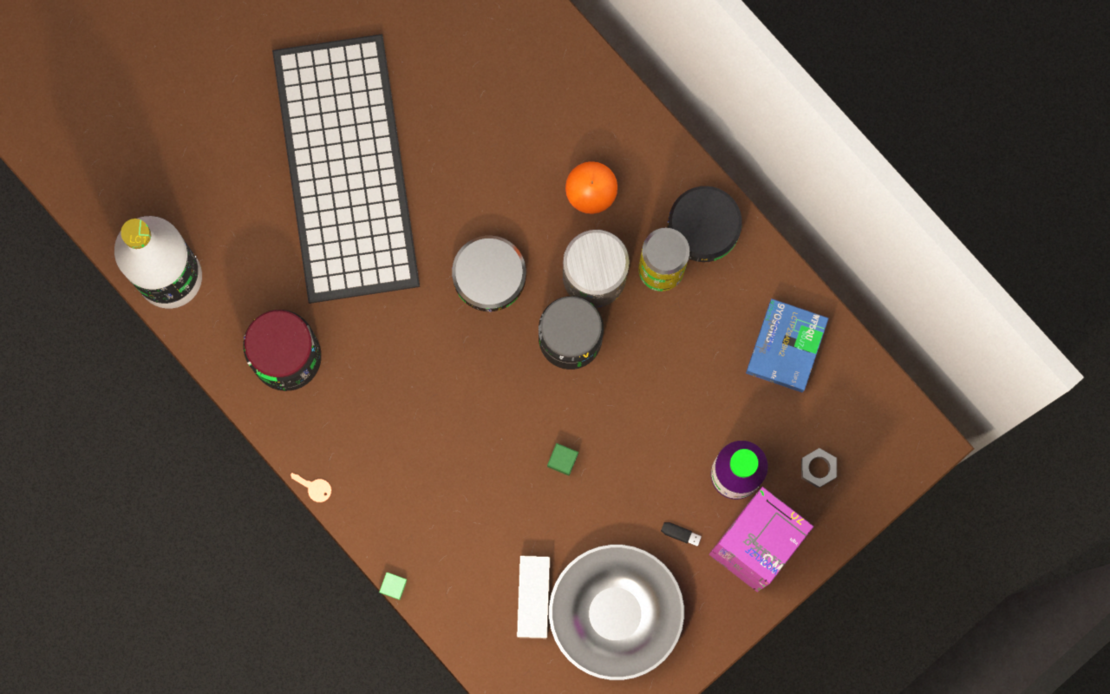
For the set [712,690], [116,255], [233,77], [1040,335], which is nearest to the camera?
[1040,335]

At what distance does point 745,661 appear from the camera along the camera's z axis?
409.1cm

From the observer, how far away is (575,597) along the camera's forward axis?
3449mm

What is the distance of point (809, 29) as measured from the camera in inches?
165.57

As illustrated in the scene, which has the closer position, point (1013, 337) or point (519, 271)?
point (1013, 337)

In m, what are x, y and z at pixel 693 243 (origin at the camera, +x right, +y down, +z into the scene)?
(0.159, -0.119, 3.478)

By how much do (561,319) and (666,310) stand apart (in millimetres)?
164

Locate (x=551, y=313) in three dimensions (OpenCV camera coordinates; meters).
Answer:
(-0.004, -0.038, 3.394)

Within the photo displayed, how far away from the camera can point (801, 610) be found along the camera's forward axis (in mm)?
4101

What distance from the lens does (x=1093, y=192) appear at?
13.706 ft

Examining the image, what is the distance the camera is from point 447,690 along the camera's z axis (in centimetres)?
408.4

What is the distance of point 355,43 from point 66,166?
36.5cm

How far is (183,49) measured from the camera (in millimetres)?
3540

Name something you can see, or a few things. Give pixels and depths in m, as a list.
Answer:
- cube (563,459): 3.453 m
- key (315,488): 3.471 m

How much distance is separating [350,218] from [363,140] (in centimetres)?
9.4

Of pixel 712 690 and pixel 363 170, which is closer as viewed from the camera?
pixel 363 170

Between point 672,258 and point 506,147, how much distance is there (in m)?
0.275

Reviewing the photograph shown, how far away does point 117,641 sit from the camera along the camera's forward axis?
4090 millimetres
